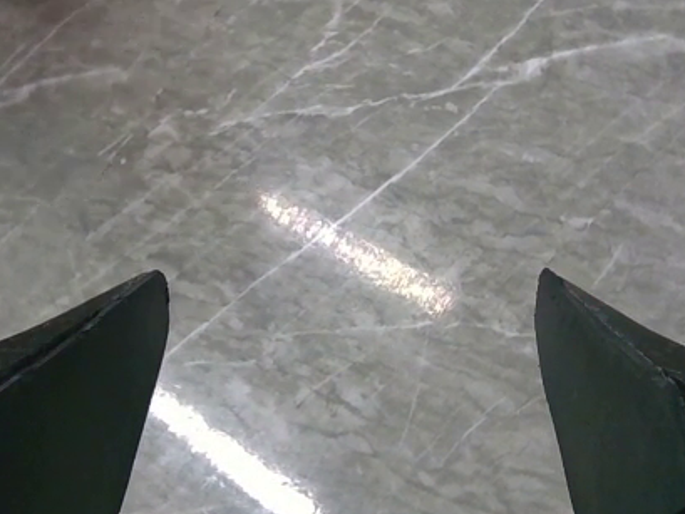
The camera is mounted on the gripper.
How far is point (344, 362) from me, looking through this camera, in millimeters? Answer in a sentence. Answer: The distance from the camera to point (344, 362) is 378 millimeters.
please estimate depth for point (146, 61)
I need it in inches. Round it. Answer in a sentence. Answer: The camera sees point (146, 61) at a depth of 19 inches.
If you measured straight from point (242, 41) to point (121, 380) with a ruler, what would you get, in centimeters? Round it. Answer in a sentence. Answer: Going straight from point (242, 41) to point (121, 380) covers 38 centimeters.
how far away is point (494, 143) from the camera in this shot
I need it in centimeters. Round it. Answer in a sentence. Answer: The depth of point (494, 143) is 39 centimeters.
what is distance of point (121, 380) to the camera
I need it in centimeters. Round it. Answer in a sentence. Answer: From the lens, point (121, 380) is about 13 centimeters away.
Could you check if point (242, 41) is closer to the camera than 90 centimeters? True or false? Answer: true
